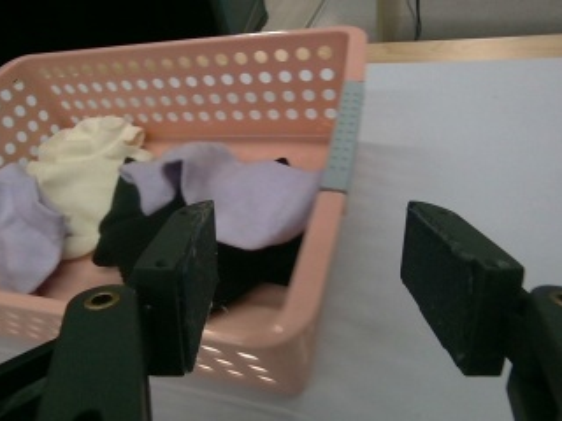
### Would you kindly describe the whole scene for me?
A pink plastic basket sits on a pale surface, with soft cloth items in lavender, cream and black inside it. The dark jaws of an open gripper are in the foreground, one in front of the basket and the other over the bare surface to its right.

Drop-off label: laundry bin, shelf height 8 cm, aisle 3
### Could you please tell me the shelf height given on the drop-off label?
8 cm

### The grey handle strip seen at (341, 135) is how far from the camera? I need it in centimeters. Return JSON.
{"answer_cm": 16.8}

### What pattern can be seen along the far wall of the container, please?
Rows of round holes

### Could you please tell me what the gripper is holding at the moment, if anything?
Nothing; the jaws are open.

